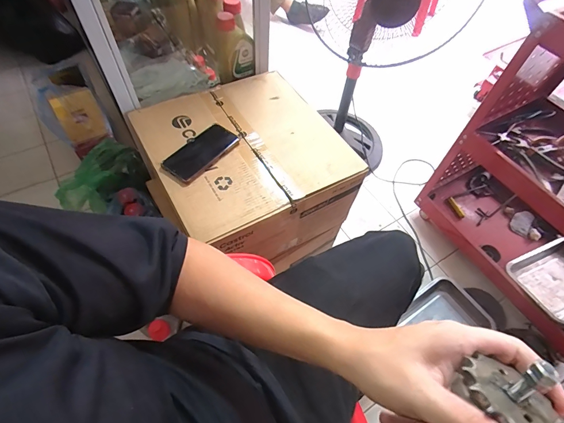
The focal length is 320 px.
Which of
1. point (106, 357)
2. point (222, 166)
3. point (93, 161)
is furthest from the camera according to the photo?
point (93, 161)

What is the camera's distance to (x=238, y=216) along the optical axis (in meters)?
0.611

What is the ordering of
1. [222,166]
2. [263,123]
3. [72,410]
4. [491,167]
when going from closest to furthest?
[72,410], [222,166], [263,123], [491,167]

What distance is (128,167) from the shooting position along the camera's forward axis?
98.3 cm

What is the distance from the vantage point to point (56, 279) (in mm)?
203

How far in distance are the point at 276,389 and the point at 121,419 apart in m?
0.226

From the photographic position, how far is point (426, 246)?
46.02 inches

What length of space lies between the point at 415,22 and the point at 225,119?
6.340 ft

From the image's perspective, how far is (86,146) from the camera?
113.9cm

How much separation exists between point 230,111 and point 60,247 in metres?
0.623

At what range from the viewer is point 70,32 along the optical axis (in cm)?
156.8

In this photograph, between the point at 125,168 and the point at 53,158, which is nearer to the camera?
the point at 125,168

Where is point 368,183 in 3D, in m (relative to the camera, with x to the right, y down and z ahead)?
(0.360, -0.117, 1.339)

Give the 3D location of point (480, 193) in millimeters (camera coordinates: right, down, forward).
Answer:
(765, -70, 1236)

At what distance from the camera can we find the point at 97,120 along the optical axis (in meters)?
1.138

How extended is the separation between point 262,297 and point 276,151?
47.5 cm

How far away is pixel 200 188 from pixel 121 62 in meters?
0.377

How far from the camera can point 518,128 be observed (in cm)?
98.1

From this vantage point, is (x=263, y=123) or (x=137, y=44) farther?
(x=137, y=44)

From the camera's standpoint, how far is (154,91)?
0.856m

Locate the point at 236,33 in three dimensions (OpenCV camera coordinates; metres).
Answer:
(-0.114, -0.440, 0.792)

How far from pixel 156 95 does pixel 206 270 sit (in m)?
0.703

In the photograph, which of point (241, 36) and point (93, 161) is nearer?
point (241, 36)
